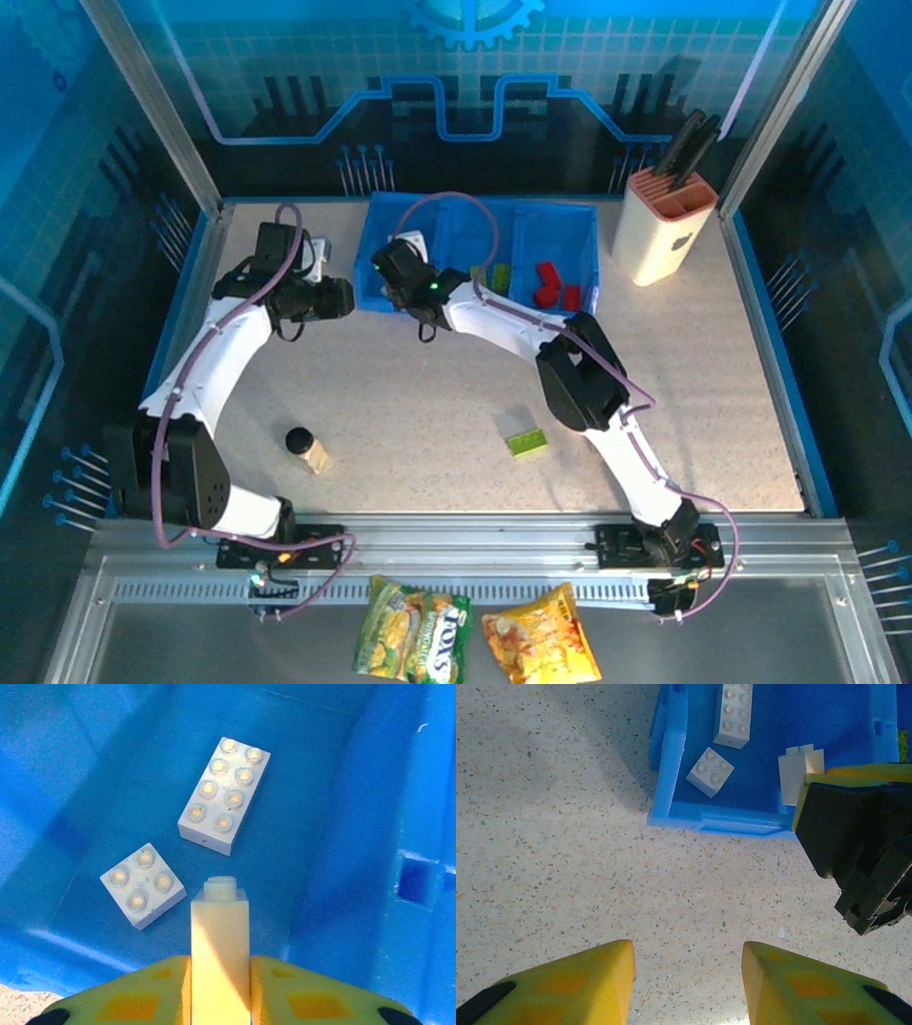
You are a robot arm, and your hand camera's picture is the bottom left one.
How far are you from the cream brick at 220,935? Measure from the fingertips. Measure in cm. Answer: About 1.1 cm.
